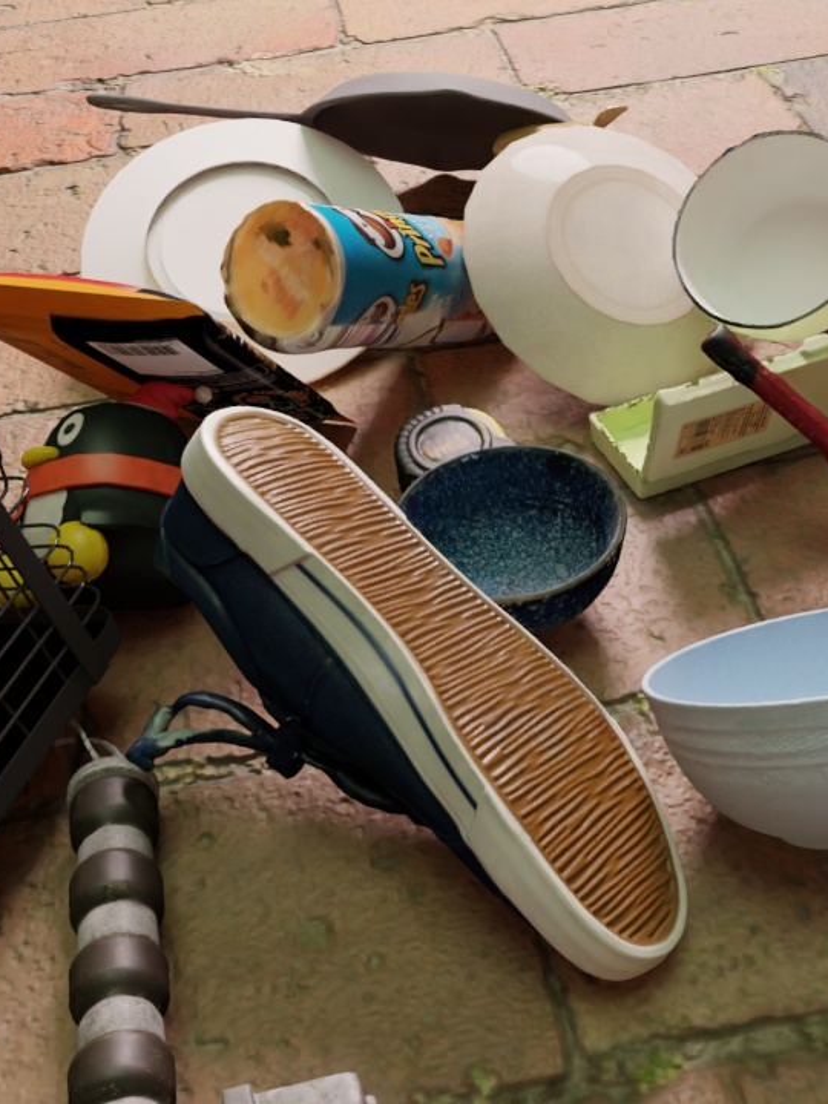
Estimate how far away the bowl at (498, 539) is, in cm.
69.4
